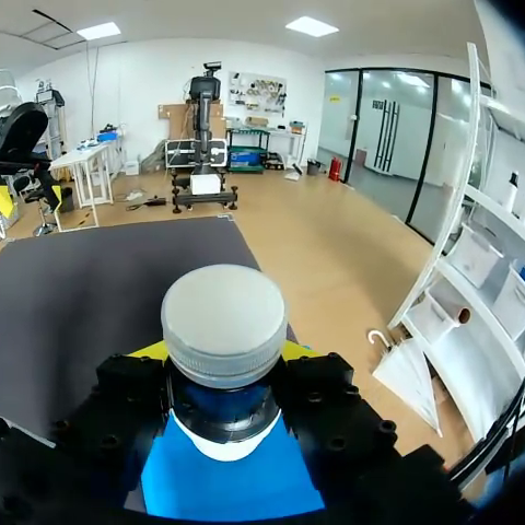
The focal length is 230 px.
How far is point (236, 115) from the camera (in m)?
3.60
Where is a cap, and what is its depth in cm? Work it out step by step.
Pixel: (234, 327)
Edge pixels: (163, 327), (286, 327)
Apparent span = 286 − 163 = 123 px
True span ≈ 3.9 cm
Distance = focal length × true span / apparent span = 230 × 3.9 / 123 = 7.3 cm
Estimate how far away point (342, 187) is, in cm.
345.6
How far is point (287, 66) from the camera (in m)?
3.15
